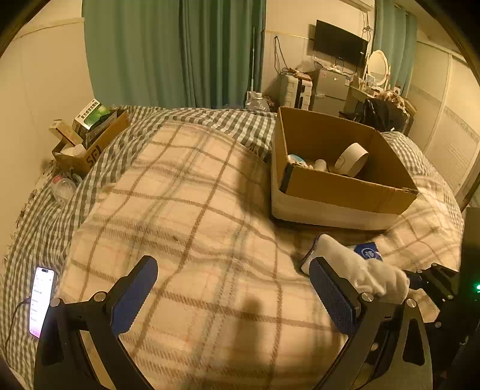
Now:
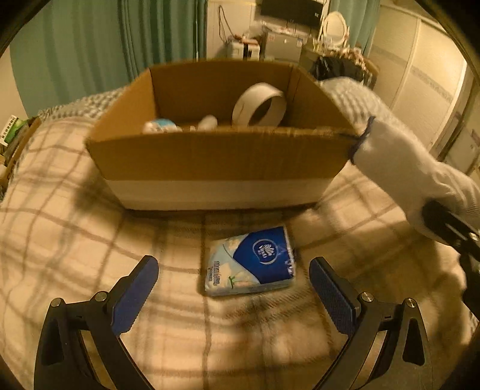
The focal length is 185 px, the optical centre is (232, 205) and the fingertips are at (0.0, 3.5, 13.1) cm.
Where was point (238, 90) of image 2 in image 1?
[337, 143]
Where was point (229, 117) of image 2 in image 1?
[331, 163]
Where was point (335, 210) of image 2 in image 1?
[397, 235]
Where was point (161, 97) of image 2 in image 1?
[288, 137]
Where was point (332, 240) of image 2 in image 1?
[396, 252]
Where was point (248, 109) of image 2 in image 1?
[349, 161]
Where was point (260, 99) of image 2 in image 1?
[357, 155]
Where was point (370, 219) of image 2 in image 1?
[416, 241]
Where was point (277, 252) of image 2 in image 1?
[374, 255]
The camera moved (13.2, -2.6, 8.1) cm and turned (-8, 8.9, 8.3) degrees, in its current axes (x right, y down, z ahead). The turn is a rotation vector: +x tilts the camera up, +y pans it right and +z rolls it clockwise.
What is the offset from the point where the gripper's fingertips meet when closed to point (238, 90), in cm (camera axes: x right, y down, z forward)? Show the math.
In image 1: (337, 143)
Lens distortion: too large to triangulate
Depth by eye: about 24.1 cm
Right of the camera: about 0.8 cm
Down from the camera: about -17.4 cm
From the fingertips = (right, down, depth) - fingertips = (0.8, -17.4, 24.1) - (0.0, 3.5, 13.1) = (0.8, -20.9, 11.0) cm
Would the fingertips close on that exact spot? no
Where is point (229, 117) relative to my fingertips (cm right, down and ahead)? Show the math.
In image 1: (331, 163)
Lens distortion: too large to triangulate
Depth by eye: about 28.2 cm
Right of the camera: about -0.7 cm
Down from the camera: about -14.5 cm
From the fingertips = (right, down, depth) - fingertips = (-0.7, -14.5, 28.2) - (0.0, 3.5, 13.1) = (-0.7, -18.0, 15.1) cm
Would the fingertips close on that exact spot? no
